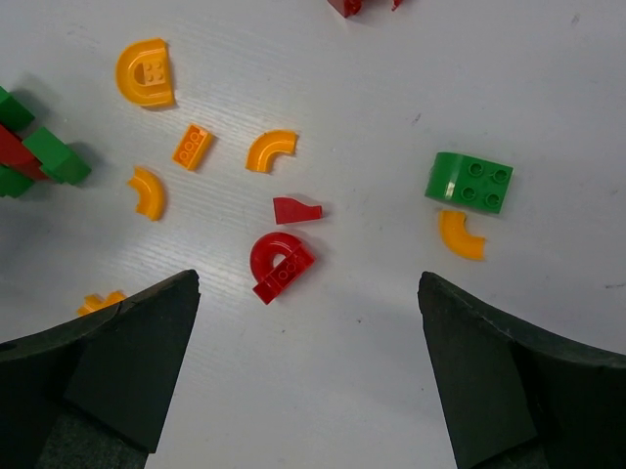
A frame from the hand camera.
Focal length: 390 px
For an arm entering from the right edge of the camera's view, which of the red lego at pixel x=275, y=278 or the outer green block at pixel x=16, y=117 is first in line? the red lego
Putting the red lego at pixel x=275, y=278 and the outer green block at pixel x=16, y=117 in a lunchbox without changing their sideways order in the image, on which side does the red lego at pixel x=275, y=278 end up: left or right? right
